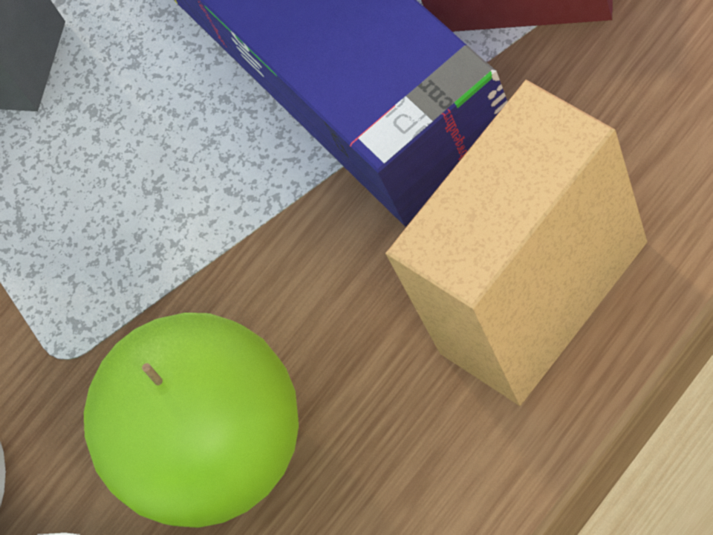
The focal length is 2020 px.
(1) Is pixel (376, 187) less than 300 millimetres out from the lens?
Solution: Nope
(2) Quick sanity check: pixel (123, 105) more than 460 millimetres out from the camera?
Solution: Yep
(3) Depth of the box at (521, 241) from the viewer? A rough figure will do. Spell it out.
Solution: Five hundred forty-five millimetres
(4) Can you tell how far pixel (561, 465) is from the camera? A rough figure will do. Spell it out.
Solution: Five hundred ninety millimetres
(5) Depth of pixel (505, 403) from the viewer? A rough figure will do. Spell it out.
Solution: Six hundred three millimetres
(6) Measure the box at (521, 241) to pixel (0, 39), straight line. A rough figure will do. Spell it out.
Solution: Two hundred twelve millimetres
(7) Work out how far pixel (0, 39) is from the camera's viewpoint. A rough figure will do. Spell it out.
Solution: Six hundred sixty-four millimetres
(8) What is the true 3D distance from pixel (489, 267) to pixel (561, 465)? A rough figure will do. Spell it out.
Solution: Seventy-eight millimetres
